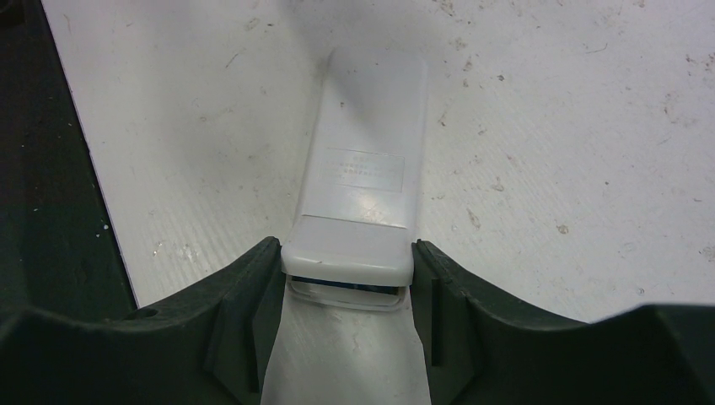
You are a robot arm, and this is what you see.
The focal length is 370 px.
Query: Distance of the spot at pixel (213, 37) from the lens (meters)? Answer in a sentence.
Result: Along the camera's viewing axis, the spot at pixel (213, 37) is 0.22 meters out.
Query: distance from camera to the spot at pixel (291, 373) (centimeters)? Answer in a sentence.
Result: Relative to the camera, the spot at pixel (291, 373) sits at a depth of 15 centimeters.
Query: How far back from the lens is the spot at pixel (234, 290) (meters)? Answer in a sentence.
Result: The spot at pixel (234, 290) appears at a camera distance of 0.09 meters.
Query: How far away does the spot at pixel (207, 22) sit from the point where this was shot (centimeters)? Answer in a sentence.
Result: The depth of the spot at pixel (207, 22) is 22 centimeters.
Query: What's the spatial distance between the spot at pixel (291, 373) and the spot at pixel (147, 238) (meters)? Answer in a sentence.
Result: The estimated distance from the spot at pixel (147, 238) to the spot at pixel (291, 373) is 0.09 meters.
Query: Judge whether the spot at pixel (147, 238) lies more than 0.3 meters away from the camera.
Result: No.
